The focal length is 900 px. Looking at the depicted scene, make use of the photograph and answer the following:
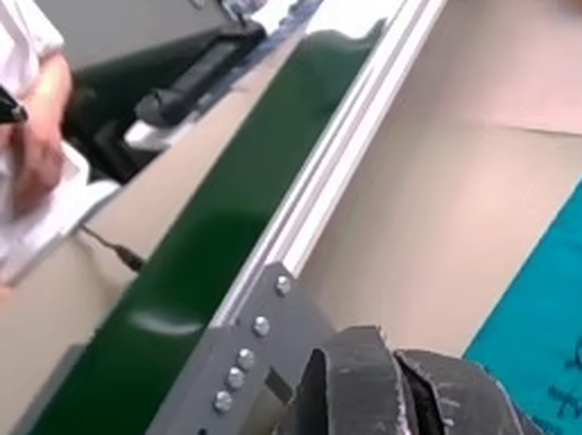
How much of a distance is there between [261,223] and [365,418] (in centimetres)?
32.6

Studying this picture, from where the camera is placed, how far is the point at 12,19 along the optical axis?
110.4 cm

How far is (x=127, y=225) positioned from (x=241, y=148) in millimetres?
235

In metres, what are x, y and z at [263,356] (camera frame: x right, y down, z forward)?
(-0.011, 0.056, 0.356)

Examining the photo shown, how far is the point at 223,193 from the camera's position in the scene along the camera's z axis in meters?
0.445

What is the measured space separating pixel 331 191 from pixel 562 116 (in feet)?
0.392

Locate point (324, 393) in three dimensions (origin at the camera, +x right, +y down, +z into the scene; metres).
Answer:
(0.003, 0.015, 0.077)

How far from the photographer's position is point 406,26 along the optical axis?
0.519 meters

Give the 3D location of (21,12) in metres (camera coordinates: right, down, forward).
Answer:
(-0.320, -0.241, 1.117)

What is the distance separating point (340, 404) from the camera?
0.241 ft

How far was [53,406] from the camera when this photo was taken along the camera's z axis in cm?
37.2

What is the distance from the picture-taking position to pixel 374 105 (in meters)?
0.477

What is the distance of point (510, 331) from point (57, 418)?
0.237 meters

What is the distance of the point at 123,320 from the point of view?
395mm

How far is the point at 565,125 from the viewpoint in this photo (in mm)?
430

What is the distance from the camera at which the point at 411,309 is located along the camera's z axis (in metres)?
0.384
